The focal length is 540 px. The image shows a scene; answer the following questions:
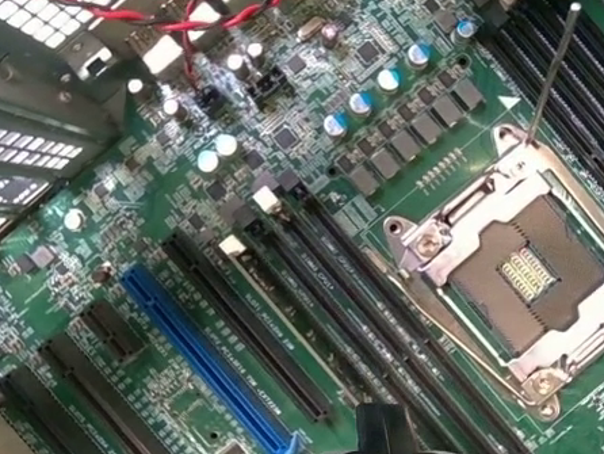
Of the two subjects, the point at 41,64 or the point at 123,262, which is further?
the point at 123,262

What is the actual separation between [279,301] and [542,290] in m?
0.103

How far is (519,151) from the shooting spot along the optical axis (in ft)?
0.649

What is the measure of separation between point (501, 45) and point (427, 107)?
0.037m

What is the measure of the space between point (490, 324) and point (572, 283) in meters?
0.035

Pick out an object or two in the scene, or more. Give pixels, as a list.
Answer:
- red-and-black wire (115, 12)

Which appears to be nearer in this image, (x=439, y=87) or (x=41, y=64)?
(x=41, y=64)

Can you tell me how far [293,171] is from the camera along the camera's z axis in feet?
0.627

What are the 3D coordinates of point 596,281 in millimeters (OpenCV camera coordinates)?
(115, 21, 199)

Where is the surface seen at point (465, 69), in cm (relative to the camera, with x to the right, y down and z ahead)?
(6.4, -6.1, 20.3)

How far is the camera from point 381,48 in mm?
205

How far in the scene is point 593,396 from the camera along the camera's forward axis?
202mm

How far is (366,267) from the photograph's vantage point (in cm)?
20.1

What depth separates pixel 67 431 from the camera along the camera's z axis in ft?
0.690

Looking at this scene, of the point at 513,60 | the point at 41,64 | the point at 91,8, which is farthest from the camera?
the point at 513,60

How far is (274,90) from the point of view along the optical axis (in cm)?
20.0

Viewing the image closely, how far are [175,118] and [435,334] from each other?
13.1 cm

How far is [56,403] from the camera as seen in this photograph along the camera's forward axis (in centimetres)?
21.4
